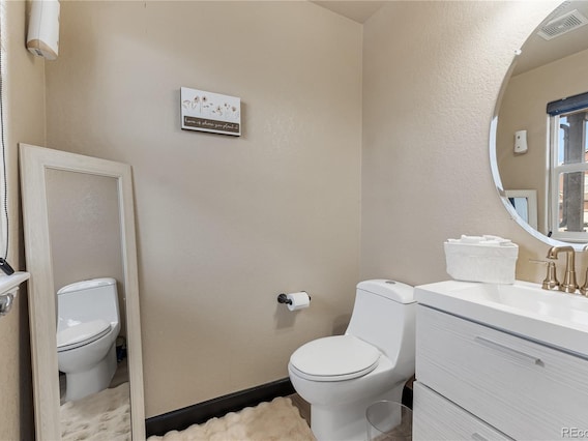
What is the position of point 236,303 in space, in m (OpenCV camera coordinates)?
(-0.33, 0.49, 1.68)

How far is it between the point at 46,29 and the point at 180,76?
54 cm

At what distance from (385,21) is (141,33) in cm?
146

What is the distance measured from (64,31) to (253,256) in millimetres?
1380

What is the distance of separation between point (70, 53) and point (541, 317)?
200cm

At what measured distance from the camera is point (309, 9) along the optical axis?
186 centimetres

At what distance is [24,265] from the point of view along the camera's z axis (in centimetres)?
111

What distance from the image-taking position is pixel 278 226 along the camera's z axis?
1794 mm

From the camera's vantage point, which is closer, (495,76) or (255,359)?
(495,76)

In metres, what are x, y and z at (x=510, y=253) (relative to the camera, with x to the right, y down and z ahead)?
(0.85, 0.13, 1.13)

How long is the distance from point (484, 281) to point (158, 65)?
5.94 feet

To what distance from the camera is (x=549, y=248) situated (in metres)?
1.12

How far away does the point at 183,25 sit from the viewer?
1525 millimetres

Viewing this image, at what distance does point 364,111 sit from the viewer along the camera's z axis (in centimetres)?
203

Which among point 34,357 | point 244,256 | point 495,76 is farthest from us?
point 244,256

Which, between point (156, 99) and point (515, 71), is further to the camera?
point (156, 99)

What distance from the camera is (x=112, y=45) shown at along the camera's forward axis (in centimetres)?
138

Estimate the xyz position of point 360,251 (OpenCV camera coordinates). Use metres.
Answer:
(0.48, 0.22, 2.07)

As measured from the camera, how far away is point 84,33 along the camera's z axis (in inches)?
52.3

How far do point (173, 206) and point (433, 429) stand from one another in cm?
147

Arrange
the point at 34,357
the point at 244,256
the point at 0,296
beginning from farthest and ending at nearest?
the point at 244,256, the point at 34,357, the point at 0,296

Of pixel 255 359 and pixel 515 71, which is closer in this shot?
pixel 515 71

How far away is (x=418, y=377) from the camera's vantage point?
1.07 metres
